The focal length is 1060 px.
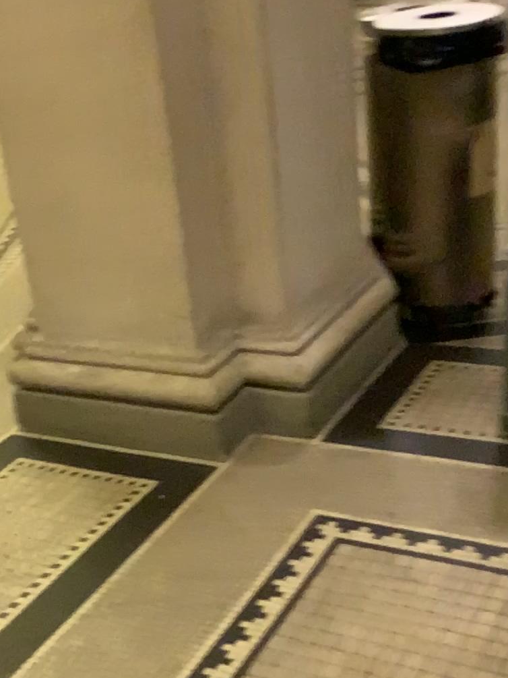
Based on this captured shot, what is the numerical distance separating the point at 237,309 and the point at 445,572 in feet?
3.33

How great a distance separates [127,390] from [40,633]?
2.88 feet

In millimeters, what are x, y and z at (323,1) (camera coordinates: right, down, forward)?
(178, -881, 2922)

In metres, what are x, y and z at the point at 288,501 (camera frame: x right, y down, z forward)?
(0.08, 0.40, 2.59)

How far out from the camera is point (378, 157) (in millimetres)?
3523

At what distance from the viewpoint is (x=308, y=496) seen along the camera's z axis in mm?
2601

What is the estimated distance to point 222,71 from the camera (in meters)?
2.71

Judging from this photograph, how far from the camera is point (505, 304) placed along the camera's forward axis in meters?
2.70

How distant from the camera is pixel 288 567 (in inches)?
91.8

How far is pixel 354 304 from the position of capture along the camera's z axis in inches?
126

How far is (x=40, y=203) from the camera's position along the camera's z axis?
9.47 feet

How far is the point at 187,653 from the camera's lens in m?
2.08

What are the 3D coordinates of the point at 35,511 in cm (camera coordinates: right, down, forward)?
(-56, 44, 266)

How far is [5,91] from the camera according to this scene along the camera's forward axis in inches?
110
